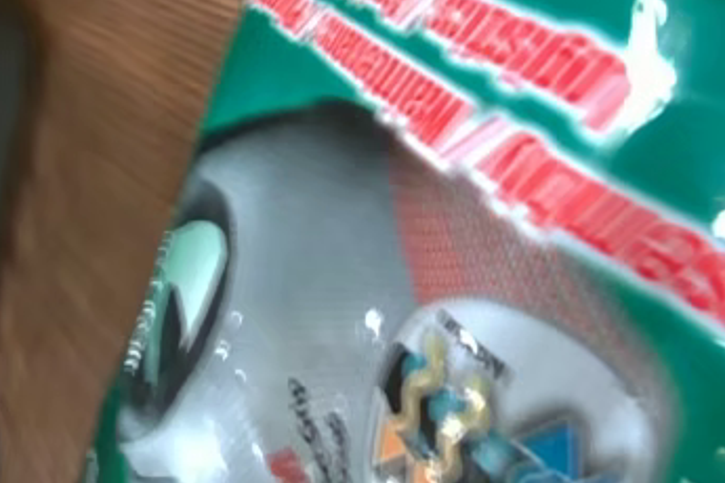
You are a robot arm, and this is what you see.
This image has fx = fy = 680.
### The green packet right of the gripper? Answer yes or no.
Yes.

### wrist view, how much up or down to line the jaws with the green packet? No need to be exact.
Nudge it 0.04 m up.

